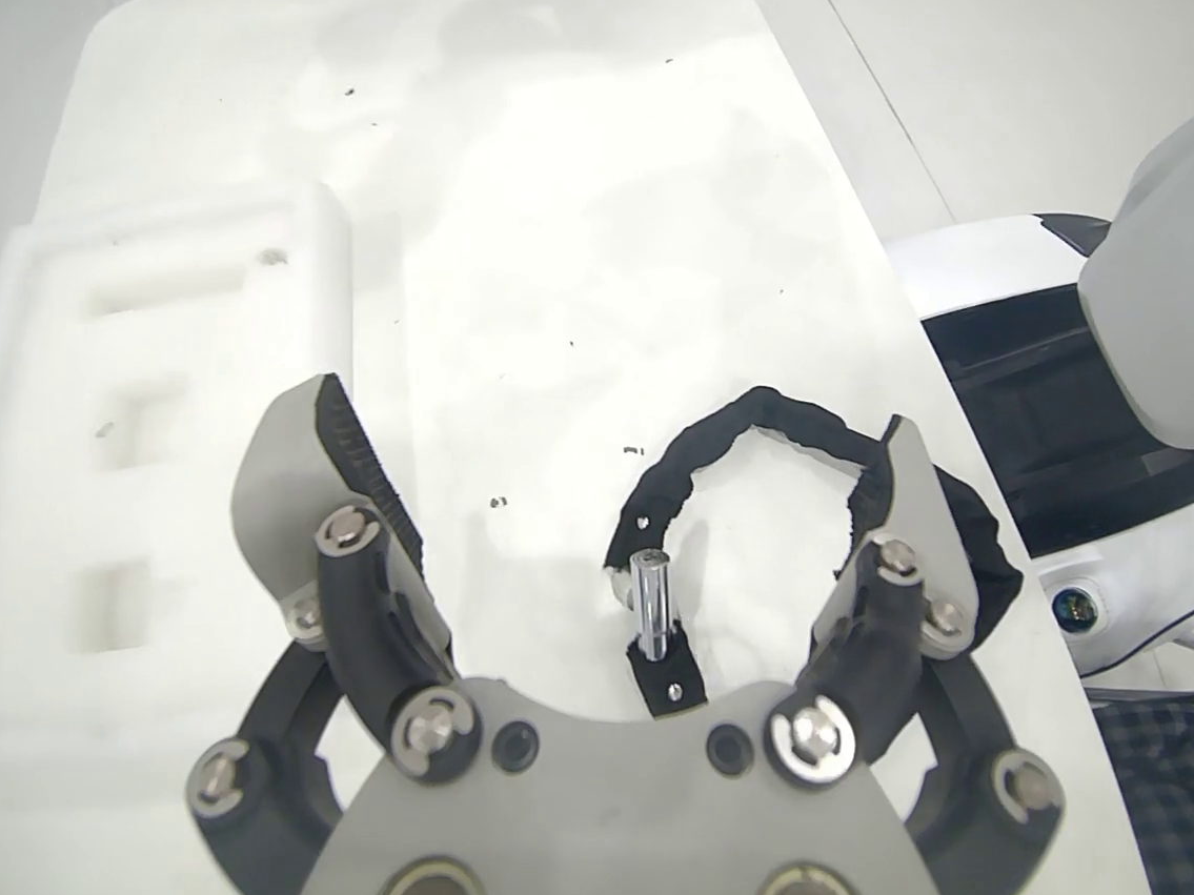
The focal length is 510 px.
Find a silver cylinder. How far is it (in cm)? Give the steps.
Position in the image: (652, 606)
Endpoints: (648, 549), (656, 660)
Apparent size = sqrt((656 - 648)^2 + (660 - 549)^2) = 111 px
True size ≈ 5.0 cm
Distance = focal length * true size / apparent size = 510 * 5.0 / 111 = 23.0 cm
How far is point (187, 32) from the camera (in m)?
0.402
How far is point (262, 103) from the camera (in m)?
0.376
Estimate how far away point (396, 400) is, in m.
0.297
